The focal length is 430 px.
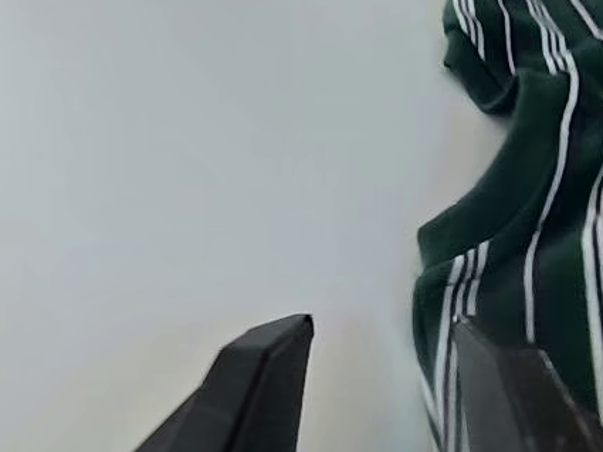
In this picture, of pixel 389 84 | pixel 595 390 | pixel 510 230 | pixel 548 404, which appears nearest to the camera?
pixel 548 404

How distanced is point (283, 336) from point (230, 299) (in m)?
0.047

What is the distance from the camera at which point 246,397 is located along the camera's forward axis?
6.4 centimetres

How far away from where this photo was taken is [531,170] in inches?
5.57

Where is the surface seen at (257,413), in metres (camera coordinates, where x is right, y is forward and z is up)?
(-0.007, 0.065, -0.029)

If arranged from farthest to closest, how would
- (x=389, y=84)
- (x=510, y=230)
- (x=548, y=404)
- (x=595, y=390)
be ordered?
(x=389, y=84)
(x=510, y=230)
(x=595, y=390)
(x=548, y=404)

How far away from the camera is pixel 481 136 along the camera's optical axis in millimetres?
176

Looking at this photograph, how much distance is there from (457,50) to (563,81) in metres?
0.051

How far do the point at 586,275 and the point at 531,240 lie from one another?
1.9 cm

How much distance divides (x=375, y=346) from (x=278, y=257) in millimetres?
41

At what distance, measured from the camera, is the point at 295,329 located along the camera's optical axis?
8.5 cm

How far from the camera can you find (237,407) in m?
0.063

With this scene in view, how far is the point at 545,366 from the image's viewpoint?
0.063 m

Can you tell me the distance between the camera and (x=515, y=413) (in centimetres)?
5.6

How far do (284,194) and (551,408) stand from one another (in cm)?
10.9

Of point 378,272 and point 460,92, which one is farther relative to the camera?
point 460,92

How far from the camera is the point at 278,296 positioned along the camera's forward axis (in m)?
0.126

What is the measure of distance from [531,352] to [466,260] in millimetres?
58

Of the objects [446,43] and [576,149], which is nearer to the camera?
[576,149]

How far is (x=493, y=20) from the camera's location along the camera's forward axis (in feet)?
0.662

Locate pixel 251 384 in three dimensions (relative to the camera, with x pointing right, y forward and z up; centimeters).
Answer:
(-0.8, 6.7, -2.5)

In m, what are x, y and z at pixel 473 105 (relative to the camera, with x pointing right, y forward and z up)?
(0.075, 0.188, 0.053)

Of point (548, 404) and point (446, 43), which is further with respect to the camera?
point (446, 43)
